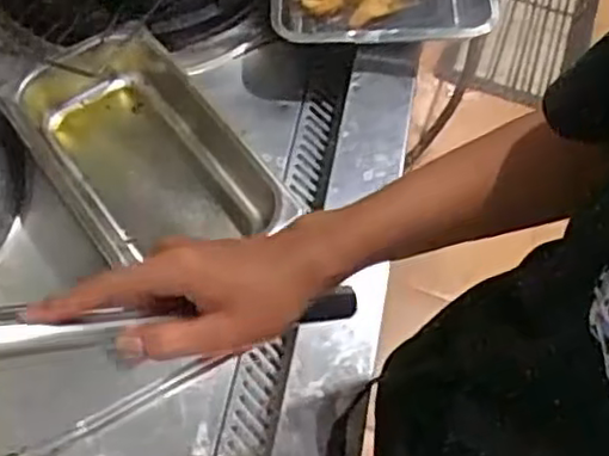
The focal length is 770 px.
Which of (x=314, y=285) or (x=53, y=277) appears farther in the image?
(x=53, y=277)

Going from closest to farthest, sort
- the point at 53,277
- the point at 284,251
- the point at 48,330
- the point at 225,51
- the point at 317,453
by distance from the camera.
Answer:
the point at 48,330
the point at 284,251
the point at 317,453
the point at 53,277
the point at 225,51

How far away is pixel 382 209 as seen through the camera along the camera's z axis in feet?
1.635

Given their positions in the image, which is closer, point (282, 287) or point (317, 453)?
point (282, 287)

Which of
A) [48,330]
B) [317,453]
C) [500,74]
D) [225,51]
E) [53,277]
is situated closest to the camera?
[48,330]

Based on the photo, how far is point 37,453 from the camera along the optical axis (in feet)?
2.238

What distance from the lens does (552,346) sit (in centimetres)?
46.4

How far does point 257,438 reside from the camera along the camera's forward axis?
705 mm

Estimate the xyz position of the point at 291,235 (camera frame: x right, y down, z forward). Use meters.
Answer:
(-0.008, 0.004, 0.486)

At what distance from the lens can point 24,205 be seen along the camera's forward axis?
779 millimetres

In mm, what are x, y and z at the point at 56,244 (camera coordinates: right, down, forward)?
(-244, 15, 769)

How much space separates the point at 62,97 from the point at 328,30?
0.308m

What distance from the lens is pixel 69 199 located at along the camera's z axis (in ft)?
2.551

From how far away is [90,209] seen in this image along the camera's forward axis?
78.6cm

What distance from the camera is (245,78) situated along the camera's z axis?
2.982 ft

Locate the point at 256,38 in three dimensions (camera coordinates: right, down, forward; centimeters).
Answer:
(-5.9, -23.2, 92.7)

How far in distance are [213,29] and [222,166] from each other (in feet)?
0.658

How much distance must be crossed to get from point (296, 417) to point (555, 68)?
5.002ft

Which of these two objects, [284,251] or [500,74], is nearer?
[284,251]

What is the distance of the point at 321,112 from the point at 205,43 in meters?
0.162

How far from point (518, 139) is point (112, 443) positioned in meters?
0.440

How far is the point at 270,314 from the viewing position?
18.31 inches

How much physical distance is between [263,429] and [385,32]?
0.434m
